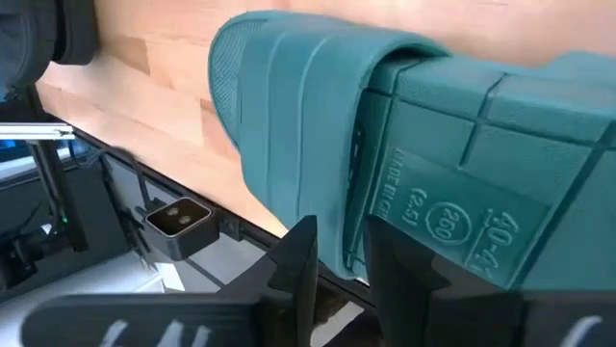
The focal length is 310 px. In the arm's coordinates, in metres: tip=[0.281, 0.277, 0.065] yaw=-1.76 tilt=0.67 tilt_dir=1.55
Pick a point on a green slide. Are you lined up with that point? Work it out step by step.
Green slide: at (343, 226)
Where the gripper would land if it went straight down: (351, 221)
Gap right in the image ≈ -0.006 m
Gap up in the image ≈ -0.006 m
Image right, in the arm's axes = (cos(yaw), sin(yaw)) = (cos(-1.76), sin(-1.76)) = (-0.188, -0.982)
Image up, in the arm's axes = (-sin(yaw), cos(yaw)) = (0.982, -0.188)
Move = gap right × image right + gap up × image up = -0.006 × (-0.188, -0.982) + (-0.006) × (0.982, -0.188) = (-0.005, 0.007) m
Goal = tip + move = (0.281, 0.277) + (-0.005, 0.007) = (0.276, 0.284) m
Length of the move = √((-0.005)² + 0.007²) = 0.009 m
Lined up (within 0.02 m)? 0.009 < 0.02, so yes
